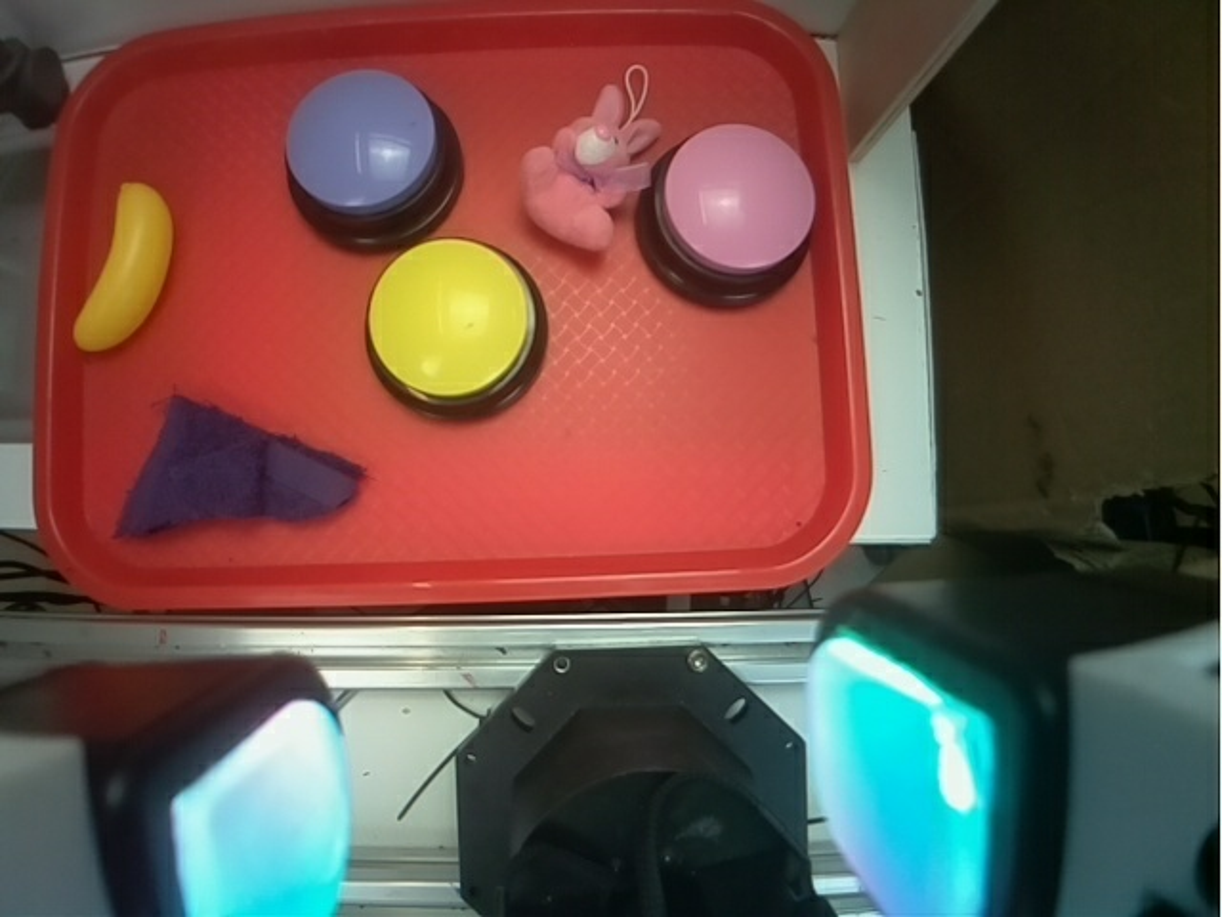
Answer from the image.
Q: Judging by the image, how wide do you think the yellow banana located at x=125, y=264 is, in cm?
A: It measures about 3.0 centimeters.
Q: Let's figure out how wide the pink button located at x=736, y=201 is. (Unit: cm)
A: Maybe 7.4 centimeters.
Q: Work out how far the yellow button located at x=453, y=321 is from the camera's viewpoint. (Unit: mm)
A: 286 millimeters.
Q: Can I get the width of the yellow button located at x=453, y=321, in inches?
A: I'd say 3.2 inches.
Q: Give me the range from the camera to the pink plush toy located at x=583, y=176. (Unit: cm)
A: I'd say 30.5 centimeters.
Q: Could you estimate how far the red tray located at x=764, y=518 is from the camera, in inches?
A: 12.5 inches from the camera.
